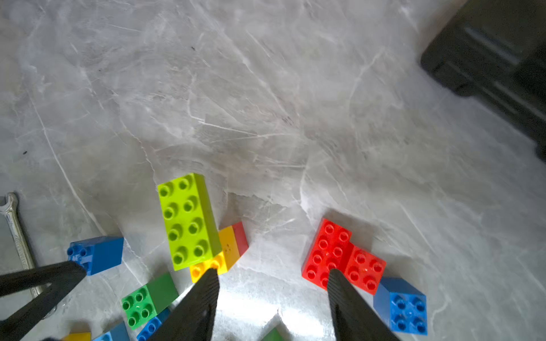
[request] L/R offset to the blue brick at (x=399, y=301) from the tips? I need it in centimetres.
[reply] right 11.4 centimetres
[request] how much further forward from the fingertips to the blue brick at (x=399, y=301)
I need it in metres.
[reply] 0.044 metres
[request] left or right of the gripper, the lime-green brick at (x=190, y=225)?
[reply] left
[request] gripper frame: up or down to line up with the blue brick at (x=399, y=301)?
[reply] down
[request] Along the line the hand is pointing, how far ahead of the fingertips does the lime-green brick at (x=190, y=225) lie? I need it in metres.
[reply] 0.049 metres
